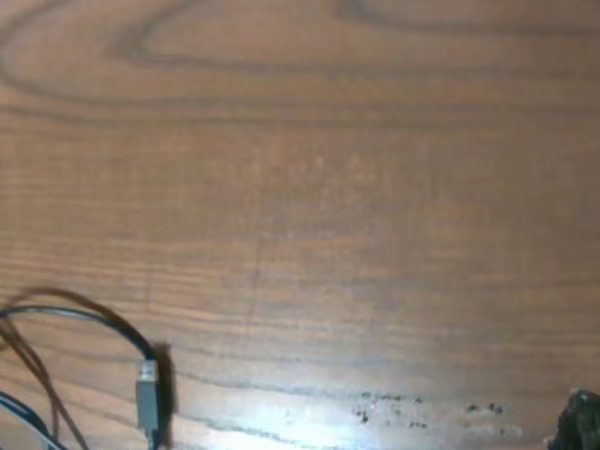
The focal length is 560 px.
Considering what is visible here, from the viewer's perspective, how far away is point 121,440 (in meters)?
0.34

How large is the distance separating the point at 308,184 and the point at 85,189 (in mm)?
145

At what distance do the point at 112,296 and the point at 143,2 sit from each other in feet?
0.59

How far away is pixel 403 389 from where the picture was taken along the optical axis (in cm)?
29.0

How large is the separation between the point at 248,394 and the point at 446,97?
0.629 ft

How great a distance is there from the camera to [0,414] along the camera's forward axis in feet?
1.18

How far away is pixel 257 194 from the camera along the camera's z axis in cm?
31.3

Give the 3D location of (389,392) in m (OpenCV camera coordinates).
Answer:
(0.046, 0.088, 0.292)

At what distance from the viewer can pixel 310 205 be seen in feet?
1.00

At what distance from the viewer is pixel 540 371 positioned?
27.3 centimetres

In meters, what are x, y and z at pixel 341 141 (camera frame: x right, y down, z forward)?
(0.021, -0.044, 0.301)

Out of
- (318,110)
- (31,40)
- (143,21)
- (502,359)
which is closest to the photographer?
(502,359)

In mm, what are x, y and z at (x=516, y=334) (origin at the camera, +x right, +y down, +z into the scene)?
(105, 53, 276)

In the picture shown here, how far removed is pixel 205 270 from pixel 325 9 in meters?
0.16

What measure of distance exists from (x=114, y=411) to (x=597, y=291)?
0.909 ft

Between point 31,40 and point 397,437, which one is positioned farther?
point 31,40

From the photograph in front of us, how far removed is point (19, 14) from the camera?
359 millimetres

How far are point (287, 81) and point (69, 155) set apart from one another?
14.9cm

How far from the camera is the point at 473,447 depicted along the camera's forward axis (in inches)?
11.04

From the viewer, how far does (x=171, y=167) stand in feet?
1.08

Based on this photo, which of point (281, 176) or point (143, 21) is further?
point (143, 21)

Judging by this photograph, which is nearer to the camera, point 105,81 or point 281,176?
point 281,176

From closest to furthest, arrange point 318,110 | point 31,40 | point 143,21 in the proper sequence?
point 318,110 → point 143,21 → point 31,40
